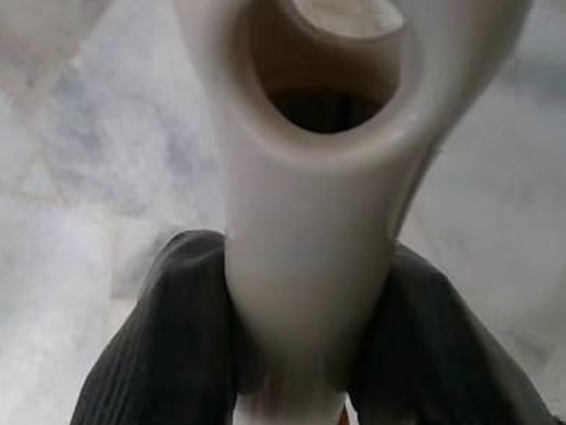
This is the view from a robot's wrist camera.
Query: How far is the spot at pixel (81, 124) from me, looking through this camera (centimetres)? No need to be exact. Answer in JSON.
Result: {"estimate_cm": 68}
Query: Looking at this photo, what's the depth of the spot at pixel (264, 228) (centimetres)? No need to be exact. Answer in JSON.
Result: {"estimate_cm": 7}
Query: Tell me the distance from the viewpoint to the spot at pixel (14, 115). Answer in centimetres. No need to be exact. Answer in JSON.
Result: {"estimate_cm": 69}
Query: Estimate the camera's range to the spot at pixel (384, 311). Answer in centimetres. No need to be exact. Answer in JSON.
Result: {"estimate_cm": 8}
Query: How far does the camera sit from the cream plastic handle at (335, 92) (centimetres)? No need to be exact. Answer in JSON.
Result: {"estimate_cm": 7}
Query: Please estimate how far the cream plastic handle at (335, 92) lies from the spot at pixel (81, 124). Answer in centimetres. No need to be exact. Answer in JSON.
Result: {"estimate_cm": 67}
